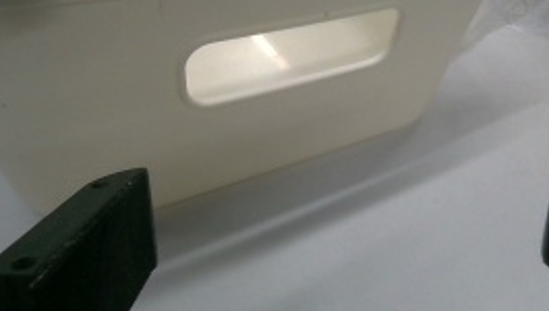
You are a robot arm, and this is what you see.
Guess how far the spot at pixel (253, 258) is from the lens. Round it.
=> 16 centimetres
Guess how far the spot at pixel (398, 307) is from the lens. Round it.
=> 15 centimetres
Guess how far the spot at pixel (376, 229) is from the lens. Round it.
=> 17 centimetres
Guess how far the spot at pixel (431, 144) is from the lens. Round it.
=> 20 centimetres
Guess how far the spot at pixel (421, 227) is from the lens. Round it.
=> 17 centimetres
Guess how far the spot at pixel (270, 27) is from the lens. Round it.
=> 12 centimetres
